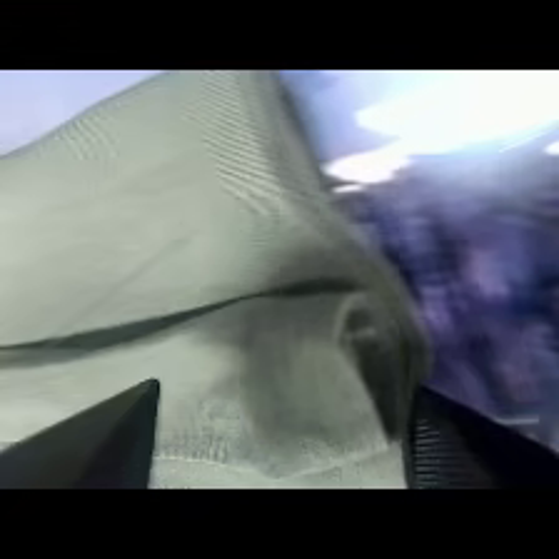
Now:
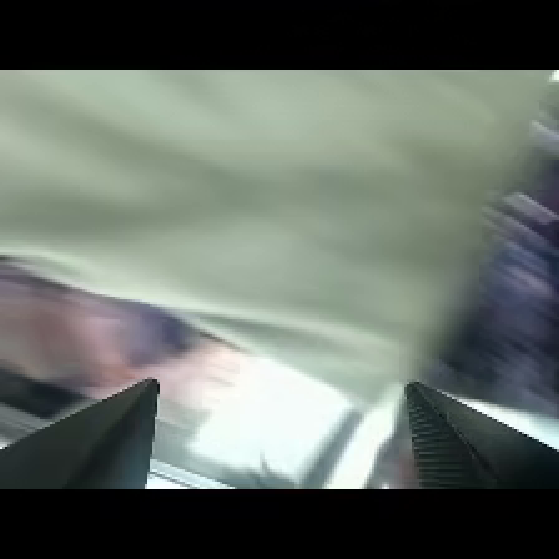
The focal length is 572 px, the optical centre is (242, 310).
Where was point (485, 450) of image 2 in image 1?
on the gripper
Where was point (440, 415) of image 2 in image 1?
on the gripper
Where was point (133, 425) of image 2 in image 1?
on the gripper
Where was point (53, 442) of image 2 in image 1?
on the gripper
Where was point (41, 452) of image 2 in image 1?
on the gripper
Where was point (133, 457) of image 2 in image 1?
on the gripper
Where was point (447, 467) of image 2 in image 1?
on the gripper
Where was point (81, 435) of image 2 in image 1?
on the gripper
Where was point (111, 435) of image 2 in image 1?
on the gripper
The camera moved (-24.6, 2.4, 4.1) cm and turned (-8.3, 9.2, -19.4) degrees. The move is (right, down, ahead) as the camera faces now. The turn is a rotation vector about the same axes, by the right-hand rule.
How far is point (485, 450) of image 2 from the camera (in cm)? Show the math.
In image 1: it moves with the camera, so can't triangulate
Depth by eye ≈ 12.4 cm
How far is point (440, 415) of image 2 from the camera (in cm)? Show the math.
In image 1: it moves with the camera, so can't triangulate
Depth by eye ≈ 14.8 cm
